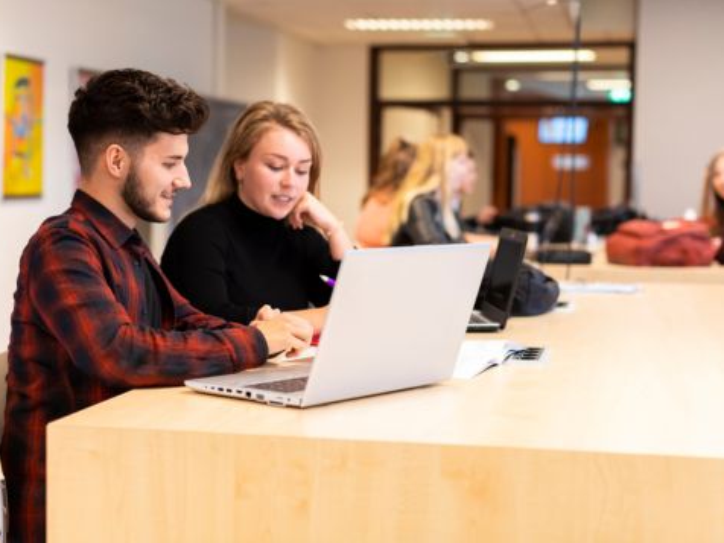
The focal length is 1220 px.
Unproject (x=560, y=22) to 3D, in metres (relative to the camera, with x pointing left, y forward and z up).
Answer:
(-1.55, 9.52, 1.95)

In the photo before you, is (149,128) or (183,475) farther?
(149,128)

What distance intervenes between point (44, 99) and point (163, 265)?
3161mm

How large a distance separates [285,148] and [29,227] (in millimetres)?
3102

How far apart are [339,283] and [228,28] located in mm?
8006

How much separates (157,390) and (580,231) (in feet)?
22.7

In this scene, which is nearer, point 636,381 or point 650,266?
point 636,381

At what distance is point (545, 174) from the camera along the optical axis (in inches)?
627

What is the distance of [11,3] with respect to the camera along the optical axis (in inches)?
214

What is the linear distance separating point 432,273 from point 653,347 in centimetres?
94

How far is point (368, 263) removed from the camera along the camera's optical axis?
181 cm

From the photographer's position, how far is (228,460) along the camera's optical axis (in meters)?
1.72

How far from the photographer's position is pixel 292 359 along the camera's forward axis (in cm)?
233

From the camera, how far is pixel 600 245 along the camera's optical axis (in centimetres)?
752

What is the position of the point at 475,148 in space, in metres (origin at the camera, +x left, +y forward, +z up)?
(-1.13, 12.19, 1.23)

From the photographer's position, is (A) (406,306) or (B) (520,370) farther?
(B) (520,370)

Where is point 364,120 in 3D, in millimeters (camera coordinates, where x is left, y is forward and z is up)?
(-22, 11408, 1402)

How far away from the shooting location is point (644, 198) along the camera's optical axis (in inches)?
321

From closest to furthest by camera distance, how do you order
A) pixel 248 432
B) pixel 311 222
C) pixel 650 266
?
pixel 248 432, pixel 311 222, pixel 650 266

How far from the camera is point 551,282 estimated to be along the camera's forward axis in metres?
3.35

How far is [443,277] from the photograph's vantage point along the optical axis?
1.97 m

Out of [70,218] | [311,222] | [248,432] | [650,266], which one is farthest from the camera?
[650,266]

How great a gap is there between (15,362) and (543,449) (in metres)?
0.92
